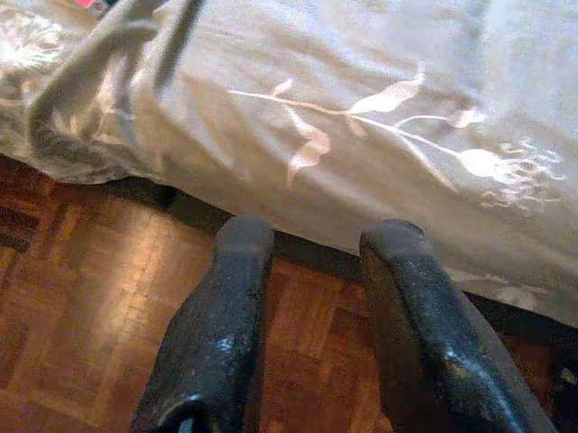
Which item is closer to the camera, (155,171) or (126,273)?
(155,171)

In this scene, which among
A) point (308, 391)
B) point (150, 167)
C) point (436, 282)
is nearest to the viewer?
point (436, 282)

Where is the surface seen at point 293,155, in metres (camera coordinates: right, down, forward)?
(0.001, -0.044, 0.273)

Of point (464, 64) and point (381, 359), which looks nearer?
point (381, 359)

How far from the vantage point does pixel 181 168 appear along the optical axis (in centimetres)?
29.8

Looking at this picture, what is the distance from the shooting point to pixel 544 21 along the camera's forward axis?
10.95 inches

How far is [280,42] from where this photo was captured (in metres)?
0.279

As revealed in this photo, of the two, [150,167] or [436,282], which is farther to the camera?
[150,167]

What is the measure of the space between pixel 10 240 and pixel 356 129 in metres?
0.813

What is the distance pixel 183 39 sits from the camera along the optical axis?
0.931 ft

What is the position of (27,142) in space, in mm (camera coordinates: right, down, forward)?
(-230, -63, 318)

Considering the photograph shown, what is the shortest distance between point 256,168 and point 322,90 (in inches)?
2.97

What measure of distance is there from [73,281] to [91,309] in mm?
69

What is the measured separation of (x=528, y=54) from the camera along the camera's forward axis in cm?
27.1

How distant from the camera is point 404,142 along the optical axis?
0.857 ft

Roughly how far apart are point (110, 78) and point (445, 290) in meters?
0.300

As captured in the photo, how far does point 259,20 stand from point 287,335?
57.5 centimetres

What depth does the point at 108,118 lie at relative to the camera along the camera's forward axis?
11.32 inches

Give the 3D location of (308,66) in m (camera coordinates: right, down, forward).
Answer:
(0.012, -0.112, 0.274)

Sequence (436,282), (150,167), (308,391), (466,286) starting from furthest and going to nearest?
1. (308,391)
2. (466,286)
3. (150,167)
4. (436,282)

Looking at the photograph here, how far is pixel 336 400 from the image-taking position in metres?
0.690

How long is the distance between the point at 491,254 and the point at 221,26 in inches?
10.77

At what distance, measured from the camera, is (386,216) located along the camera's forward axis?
0.915 feet
